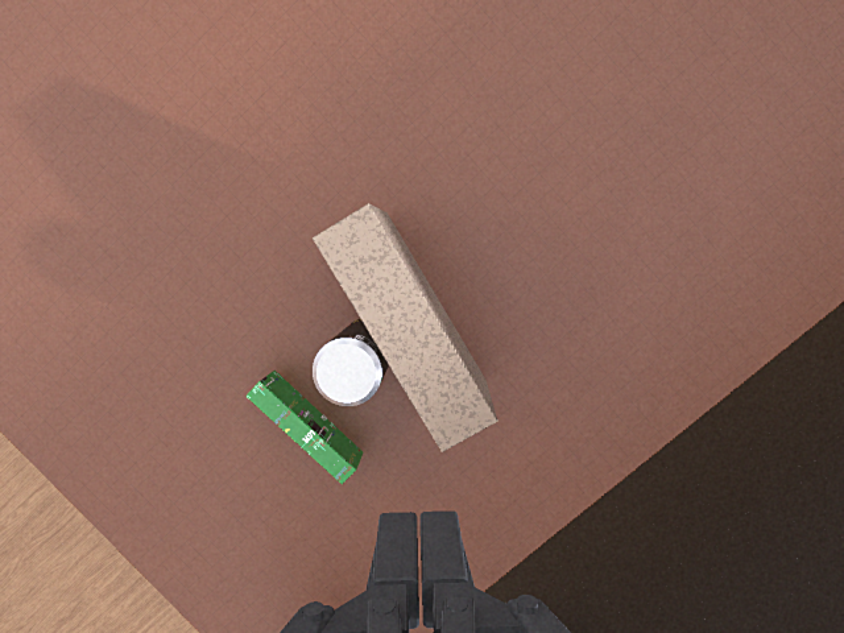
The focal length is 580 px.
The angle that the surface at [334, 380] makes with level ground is 0 degrees.
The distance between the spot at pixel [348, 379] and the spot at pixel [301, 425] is 12.3cm.
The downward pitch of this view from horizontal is 82 degrees.
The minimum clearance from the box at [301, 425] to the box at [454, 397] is 9.4cm.
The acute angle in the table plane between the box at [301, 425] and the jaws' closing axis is 45 degrees.
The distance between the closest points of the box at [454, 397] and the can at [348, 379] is 0.5cm.
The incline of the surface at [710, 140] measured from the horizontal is 0 degrees.
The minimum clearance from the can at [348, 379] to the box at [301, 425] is 5.9cm.
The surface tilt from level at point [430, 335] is 0 degrees.
